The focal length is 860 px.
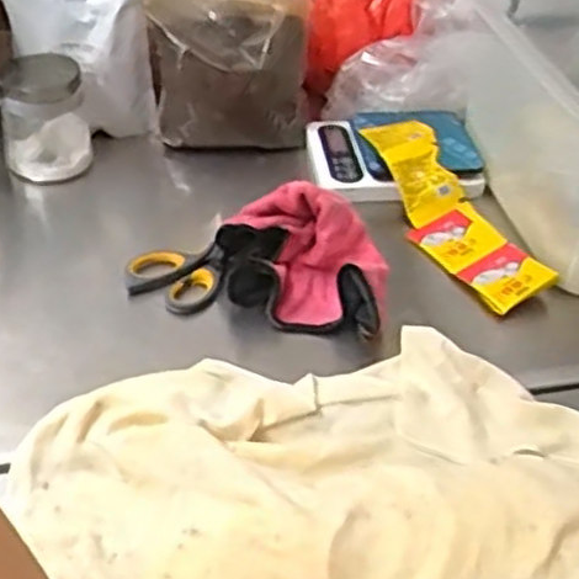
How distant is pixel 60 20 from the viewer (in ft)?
2.89

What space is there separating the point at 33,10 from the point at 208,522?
577 mm

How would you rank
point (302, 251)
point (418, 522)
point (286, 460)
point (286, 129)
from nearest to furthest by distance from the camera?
point (418, 522) < point (286, 460) < point (302, 251) < point (286, 129)

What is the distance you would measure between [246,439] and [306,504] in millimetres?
82

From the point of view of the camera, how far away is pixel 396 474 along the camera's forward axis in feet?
1.93

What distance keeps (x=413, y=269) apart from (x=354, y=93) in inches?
11.24

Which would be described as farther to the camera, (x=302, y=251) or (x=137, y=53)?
(x=137, y=53)

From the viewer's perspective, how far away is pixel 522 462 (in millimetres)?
597

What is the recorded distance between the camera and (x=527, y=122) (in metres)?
0.88

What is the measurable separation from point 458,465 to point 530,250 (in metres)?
0.24

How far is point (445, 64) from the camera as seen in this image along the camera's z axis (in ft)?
3.02

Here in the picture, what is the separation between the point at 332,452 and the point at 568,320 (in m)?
0.27

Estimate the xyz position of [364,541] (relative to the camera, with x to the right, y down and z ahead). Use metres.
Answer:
(0.046, 0.156, 0.536)

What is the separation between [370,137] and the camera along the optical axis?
0.91m

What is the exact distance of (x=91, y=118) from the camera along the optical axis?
0.95 m

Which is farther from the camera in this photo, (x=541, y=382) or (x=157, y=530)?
(x=541, y=382)

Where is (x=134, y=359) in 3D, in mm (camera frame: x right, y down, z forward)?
(-133, 60, 741)

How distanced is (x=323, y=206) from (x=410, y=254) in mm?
113

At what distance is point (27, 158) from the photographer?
900 mm

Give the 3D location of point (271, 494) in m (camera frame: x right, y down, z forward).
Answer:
(-0.012, 0.135, 0.569)

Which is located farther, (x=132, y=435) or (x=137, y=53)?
(x=137, y=53)

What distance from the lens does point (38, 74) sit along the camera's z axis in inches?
35.20

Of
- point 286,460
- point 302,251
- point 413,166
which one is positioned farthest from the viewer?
point 413,166
